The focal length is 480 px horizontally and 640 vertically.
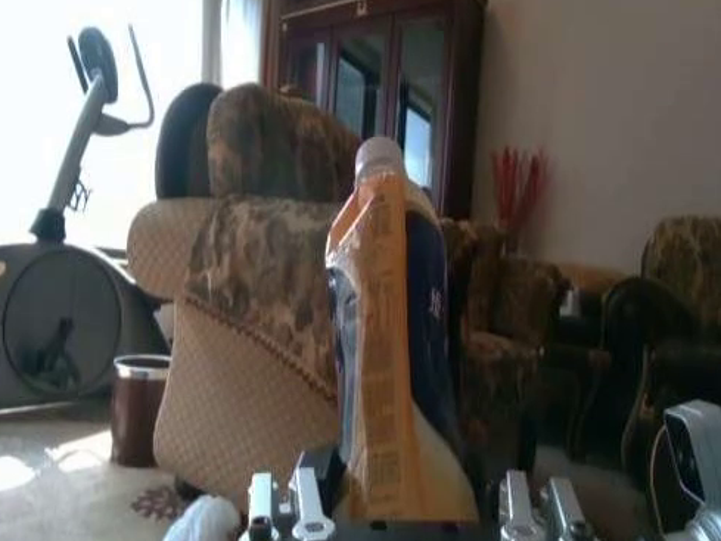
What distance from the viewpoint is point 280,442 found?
1175 mm

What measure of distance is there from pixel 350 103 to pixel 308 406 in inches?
106.18

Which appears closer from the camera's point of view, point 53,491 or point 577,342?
point 53,491

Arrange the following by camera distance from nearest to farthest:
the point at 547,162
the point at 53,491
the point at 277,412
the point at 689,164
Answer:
the point at 277,412
the point at 53,491
the point at 689,164
the point at 547,162

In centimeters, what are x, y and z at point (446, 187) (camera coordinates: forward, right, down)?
(301.2, 53.6, -38.6)

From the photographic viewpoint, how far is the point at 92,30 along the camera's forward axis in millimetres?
2185

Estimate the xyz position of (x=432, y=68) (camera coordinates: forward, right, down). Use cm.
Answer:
(312.8, 46.7, -97.2)

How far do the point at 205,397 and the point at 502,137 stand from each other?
8.066ft

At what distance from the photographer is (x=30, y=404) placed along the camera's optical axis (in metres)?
1.979

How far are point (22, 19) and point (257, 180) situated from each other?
2.300m

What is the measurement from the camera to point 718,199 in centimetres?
250.7

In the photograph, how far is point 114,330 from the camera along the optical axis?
2230mm

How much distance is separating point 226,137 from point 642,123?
2442 mm

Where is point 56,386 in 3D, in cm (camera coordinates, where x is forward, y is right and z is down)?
(202.1, -126.6, 36.6)

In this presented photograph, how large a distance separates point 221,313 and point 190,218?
0.233 metres

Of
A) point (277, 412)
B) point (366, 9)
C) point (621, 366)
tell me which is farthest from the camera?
point (366, 9)

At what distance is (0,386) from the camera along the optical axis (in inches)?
74.38

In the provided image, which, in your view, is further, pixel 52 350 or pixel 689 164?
pixel 689 164

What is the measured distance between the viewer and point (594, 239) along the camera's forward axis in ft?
9.263

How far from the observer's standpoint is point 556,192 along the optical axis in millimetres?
2959

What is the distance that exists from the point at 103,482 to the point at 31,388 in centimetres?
76.4

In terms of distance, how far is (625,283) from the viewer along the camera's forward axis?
6.447ft

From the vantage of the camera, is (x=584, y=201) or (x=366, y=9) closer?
(x=584, y=201)
